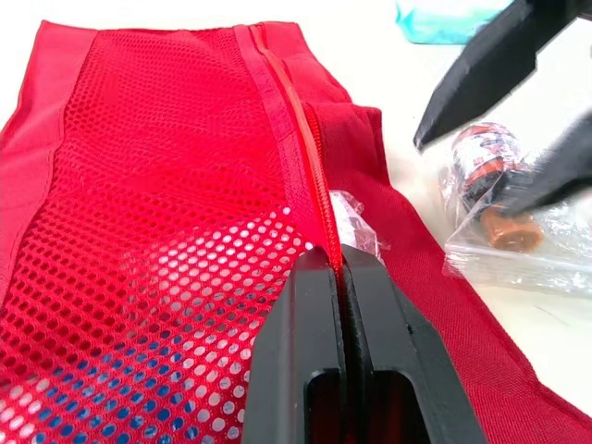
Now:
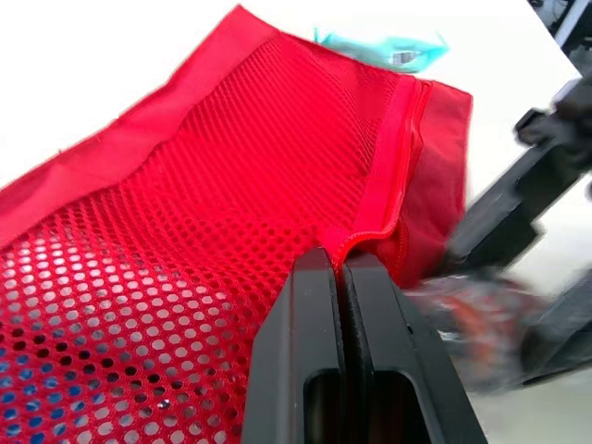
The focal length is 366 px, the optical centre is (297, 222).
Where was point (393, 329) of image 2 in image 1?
on the gripper
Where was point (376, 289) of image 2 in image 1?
on the gripper
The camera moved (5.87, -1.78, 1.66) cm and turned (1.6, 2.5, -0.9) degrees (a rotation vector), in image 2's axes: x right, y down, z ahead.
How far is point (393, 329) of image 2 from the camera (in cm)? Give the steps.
Match in image 1: it moves with the camera, so can't triangulate
Depth ≈ 6.2 cm
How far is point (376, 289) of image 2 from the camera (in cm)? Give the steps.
Match in image 1: it moves with the camera, so can't triangulate
Depth ≈ 7.0 cm
